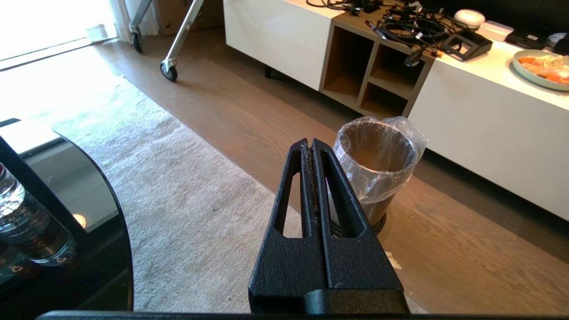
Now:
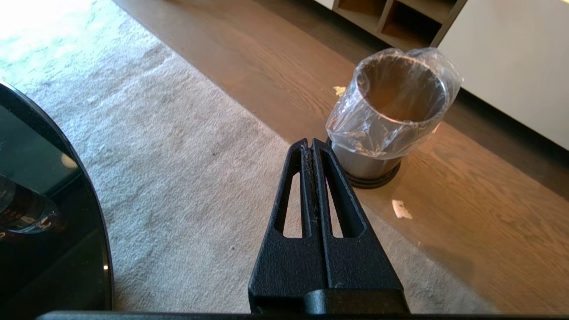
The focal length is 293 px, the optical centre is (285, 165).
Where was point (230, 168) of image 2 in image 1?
[229, 222]
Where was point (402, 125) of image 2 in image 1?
[380, 174]
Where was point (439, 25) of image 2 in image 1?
[406, 100]
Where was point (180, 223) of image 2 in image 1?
[179, 274]
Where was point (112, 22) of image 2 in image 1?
[131, 101]
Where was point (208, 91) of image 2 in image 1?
[211, 156]
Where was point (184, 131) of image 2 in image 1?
[187, 190]
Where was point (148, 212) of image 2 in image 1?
[148, 263]
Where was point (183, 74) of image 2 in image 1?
[189, 141]
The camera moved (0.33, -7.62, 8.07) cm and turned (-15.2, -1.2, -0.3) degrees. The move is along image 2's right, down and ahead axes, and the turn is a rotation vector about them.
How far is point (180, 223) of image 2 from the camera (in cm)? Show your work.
In image 1: (179, 274)
Lens distortion: small
With the camera's turn undone = (179, 274) rotated by (15.2, 1.2, 0.3) degrees = (192, 191)
Disparity in y = 191 − 223 = -32 px
Pixels from centre = 191 − 165 = 26 px
Depth = (focal length × move down − pixels from centre × move ahead) / disparity = (293 × (-7.62) − 26 × 8.07) / (-32) = (-2232.66 − 209.82) / (-32) = -2442.48 / (-32) = 76.3 cm
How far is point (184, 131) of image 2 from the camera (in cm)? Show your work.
In image 1: (187, 190)
Lens distortion: small
With the camera's turn undone = (187, 190) rotated by (15.2, 1.2, 0.3) degrees = (193, 111)
Disparity in y = 111 − 131 = -20 px
Pixels from centre = 111 − 165 = -54 px
Depth = (focal length × move down − pixels from centre × move ahead) / disparity = (293 × (-7.62) − (-54) × 8.07) / (-20) = (-2232.66 − (-435.78)) / (-20) = -1796.88 / (-20) = 89.8 cm
